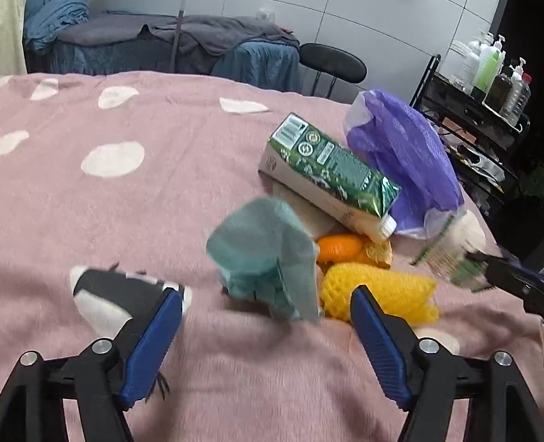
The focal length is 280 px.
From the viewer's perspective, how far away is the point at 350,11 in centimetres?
98.6

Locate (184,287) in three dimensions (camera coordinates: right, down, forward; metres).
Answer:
(-0.049, 0.038, 0.151)

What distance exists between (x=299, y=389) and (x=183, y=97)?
1.213 feet

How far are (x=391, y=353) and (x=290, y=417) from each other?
7.4 cm

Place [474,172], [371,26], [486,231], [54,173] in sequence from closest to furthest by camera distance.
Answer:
1. [54,173]
2. [486,231]
3. [474,172]
4. [371,26]

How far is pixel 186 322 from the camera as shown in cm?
12.2

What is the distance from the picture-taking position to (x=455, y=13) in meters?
0.75

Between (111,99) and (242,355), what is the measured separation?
1.313 ft

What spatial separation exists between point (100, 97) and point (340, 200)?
1.263 ft

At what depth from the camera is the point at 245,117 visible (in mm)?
328

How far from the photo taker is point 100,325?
0.11 metres

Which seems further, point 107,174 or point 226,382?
point 107,174

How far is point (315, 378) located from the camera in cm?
13.2

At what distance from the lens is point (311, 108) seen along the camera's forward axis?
1.270ft

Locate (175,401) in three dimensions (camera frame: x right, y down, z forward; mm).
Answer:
(-45, 86, 108)

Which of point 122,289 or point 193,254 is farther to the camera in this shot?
point 193,254

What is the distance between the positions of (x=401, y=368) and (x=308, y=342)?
81 mm

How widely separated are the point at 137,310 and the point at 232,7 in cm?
163.7

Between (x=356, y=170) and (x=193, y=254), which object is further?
(x=356, y=170)

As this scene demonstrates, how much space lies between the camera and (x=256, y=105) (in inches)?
14.30

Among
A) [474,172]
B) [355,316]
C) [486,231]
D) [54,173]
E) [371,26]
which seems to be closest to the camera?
[355,316]

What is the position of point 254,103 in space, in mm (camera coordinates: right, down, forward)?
(-23, -163, 368)

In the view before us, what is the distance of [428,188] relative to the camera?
232 millimetres
